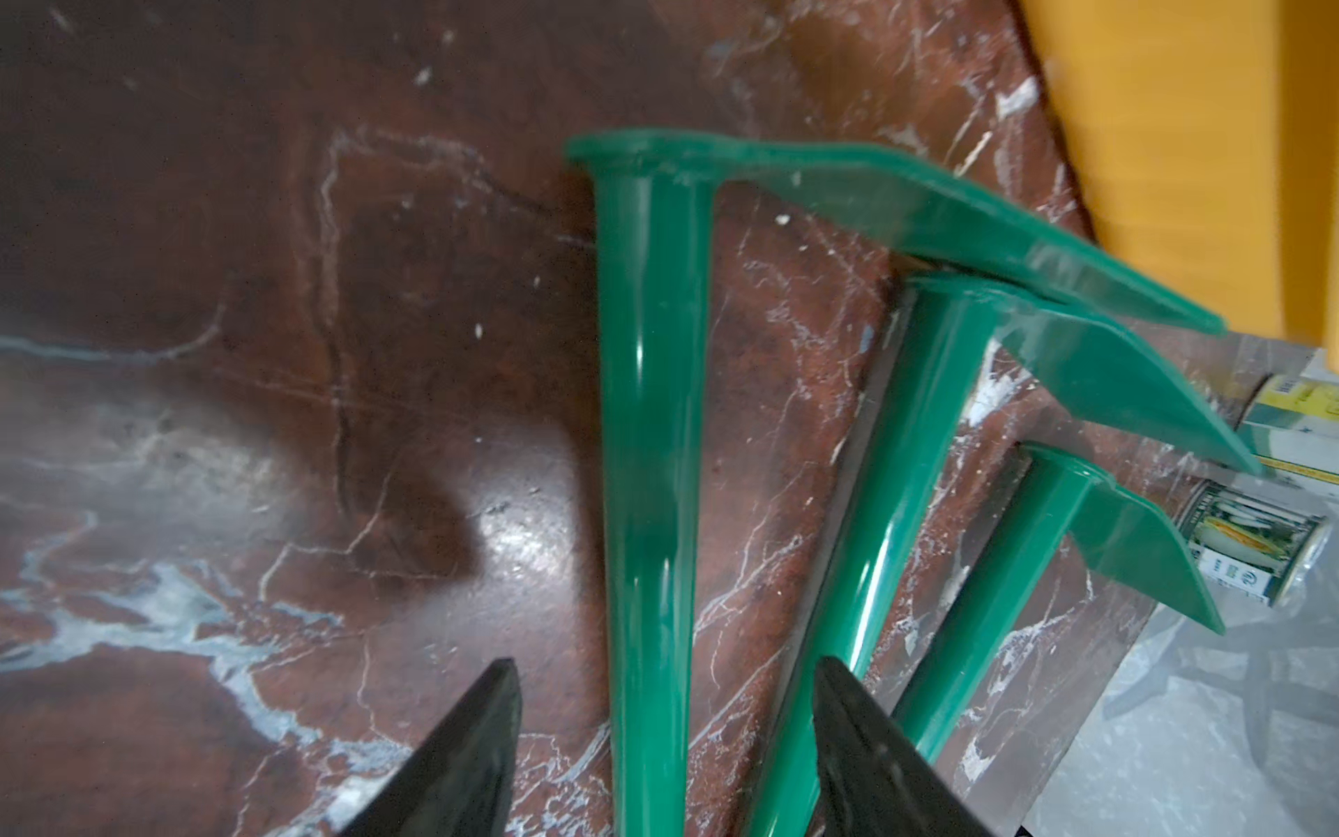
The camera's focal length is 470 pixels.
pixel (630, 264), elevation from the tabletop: 24 mm
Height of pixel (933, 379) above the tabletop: 23 mm
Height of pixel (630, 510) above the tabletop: 23 mm
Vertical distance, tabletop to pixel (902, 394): 17 mm
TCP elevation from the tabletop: 40 mm
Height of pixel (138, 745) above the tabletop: 0 mm
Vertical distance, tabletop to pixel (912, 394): 20 mm
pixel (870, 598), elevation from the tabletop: 27 mm
